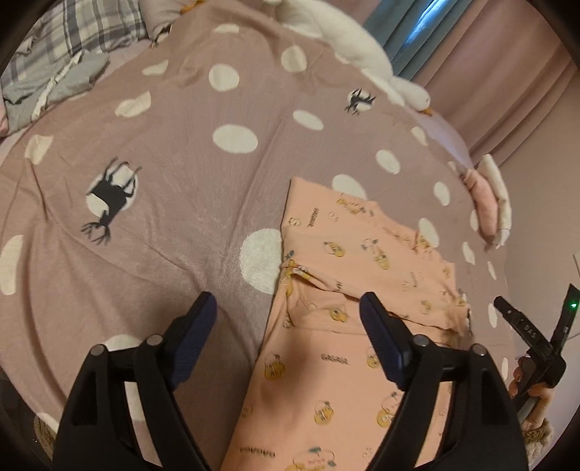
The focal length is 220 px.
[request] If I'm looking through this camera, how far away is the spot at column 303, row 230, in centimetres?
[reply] around 24.9 centimetres
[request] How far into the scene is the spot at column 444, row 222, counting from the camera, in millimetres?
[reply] around 448 millimetres
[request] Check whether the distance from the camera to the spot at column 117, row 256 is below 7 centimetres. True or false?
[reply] false
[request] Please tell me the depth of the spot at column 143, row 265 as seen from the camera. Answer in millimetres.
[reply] around 164 millimetres
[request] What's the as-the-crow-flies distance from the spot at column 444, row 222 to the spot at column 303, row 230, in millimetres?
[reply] around 413 millimetres
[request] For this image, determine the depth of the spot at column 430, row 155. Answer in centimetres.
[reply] around 50.5 centimetres
